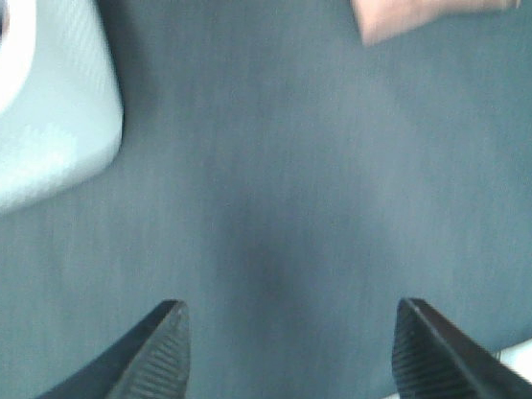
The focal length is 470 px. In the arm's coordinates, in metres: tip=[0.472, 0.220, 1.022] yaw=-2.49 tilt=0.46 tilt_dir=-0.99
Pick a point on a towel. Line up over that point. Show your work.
Towel: at (418, 14)
Where the gripper would land: (272, 279)
Error right in the picture ~ 0.131 m
Error up in the picture ~ 0.246 m
Picture right, in the arm's axes = (cos(yaw), sin(yaw)) = (cos(-2.49), sin(-2.49)) = (-0.795, -0.606)
Picture up, in the arm's axes = (-sin(yaw), cos(yaw)) = (0.606, -0.795)
Move = error right * picture right + error up * picture up = 0.131 * (-0.795, -0.606) + 0.246 * (0.606, -0.795) = (0.045, -0.275) m
Target = tip + move = (0.472, 0.220) + (0.045, -0.275) = (0.517, -0.055) m
Distance to move = sqrt(0.045**2 + (-0.275)**2) = 0.279 m
Lined up already (within 0.02 m)? 0.279 >= 0.02, so no
